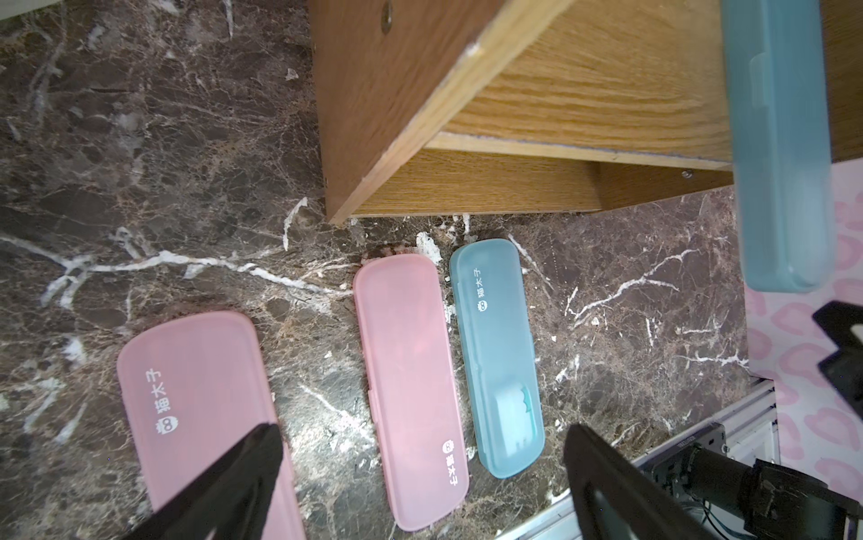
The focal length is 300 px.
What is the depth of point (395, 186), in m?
0.248
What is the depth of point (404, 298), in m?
0.256
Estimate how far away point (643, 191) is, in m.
0.311
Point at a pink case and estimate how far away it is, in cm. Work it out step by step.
Position in the image: (397, 287)
Edge pixels: (369, 398), (455, 385)
Size in pixels = sqrt((455 - 369)**2 + (398 - 385)**2) = 87 px
Physical size ~ 7.7 cm
Depth = focal length * physical size / size in pixels = 300 * 7.7 / 87 = 26.6 cm
